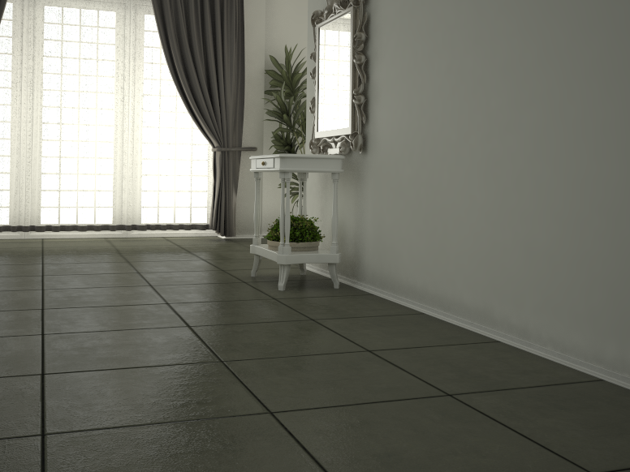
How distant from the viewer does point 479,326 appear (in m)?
3.25

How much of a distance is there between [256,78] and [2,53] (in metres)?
2.53

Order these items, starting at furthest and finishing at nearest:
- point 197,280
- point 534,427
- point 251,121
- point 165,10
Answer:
point 251,121 > point 165,10 > point 197,280 > point 534,427

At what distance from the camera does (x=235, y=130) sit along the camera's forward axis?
289 inches

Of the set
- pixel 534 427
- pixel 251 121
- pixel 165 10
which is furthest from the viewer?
pixel 251 121

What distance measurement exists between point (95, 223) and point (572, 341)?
5.33 m

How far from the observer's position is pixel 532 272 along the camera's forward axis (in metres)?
2.89

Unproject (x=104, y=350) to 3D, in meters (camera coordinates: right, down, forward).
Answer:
(-0.80, 0.44, 2.75)

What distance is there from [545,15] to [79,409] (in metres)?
2.18

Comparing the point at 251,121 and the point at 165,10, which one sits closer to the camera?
the point at 165,10

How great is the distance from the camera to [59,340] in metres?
2.90

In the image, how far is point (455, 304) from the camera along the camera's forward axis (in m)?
3.43

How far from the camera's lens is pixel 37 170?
678 centimetres

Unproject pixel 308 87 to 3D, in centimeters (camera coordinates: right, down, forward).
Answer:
(-4, -109, 520)

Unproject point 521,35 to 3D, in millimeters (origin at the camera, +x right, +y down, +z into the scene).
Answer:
(844, -820, 2899)

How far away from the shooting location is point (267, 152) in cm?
797

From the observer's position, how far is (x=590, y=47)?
8.35 ft

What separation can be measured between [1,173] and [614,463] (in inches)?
243

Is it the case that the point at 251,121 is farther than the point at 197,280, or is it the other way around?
the point at 251,121

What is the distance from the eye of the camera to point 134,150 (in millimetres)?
7138

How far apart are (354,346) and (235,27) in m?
5.12

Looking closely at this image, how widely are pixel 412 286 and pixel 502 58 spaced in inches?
51.9

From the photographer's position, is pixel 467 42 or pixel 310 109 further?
pixel 310 109
